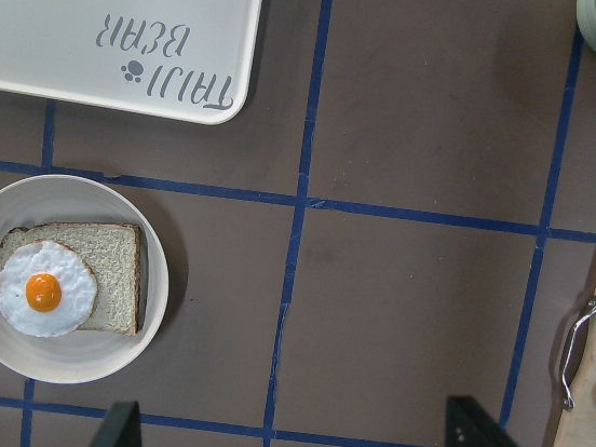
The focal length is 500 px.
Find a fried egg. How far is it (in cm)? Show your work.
Pixel: (48, 285)
Edge pixels: (46, 241), (46, 336)
Size in the image = 336 - 241 = 95 px
True size ≈ 8.9 cm
Depth = focal length × true size / size in the image = 500 × 8.9 / 95 = 46.8 cm
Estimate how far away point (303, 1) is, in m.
0.454
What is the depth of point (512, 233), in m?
0.481
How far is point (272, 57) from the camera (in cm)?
46.1
